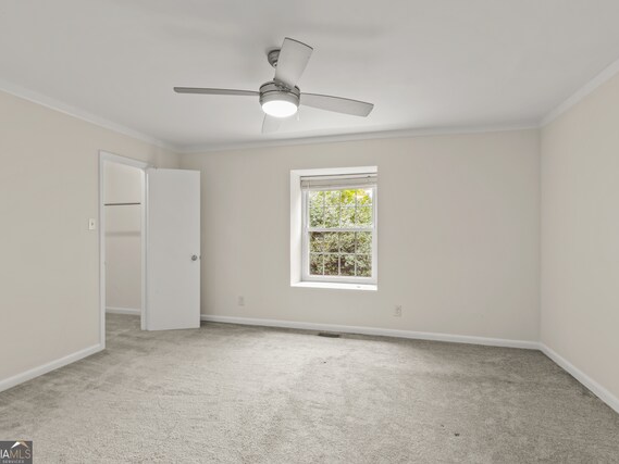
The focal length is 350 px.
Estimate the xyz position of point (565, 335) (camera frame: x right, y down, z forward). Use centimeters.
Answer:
(225, 91, 312)

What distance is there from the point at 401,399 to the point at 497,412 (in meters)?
0.63

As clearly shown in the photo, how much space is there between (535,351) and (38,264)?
4.69m

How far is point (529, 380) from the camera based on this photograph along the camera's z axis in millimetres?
2888

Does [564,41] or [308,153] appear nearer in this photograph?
[564,41]

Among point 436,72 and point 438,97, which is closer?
point 436,72

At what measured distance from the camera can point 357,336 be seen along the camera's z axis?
13.4ft

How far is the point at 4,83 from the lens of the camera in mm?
2663

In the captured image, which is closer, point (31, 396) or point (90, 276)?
point (31, 396)

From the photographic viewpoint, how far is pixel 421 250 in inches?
156

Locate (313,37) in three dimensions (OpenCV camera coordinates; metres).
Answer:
(0.03, -1.13, 2.06)

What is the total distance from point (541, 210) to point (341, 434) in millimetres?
2992

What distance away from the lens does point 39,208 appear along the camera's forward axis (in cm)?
297

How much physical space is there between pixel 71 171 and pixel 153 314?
1907 mm

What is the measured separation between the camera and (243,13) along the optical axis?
1.83m

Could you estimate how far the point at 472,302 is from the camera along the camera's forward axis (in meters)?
3.82

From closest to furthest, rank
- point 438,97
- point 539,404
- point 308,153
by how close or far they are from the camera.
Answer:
point 539,404
point 438,97
point 308,153

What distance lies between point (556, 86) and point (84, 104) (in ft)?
13.0

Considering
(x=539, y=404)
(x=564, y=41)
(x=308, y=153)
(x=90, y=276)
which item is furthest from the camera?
(x=308, y=153)

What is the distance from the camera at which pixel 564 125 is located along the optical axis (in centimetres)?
313

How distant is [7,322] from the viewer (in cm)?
272

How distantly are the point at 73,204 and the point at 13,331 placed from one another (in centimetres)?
116

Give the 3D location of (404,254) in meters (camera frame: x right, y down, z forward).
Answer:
(1.08, 0.26, 4.03)
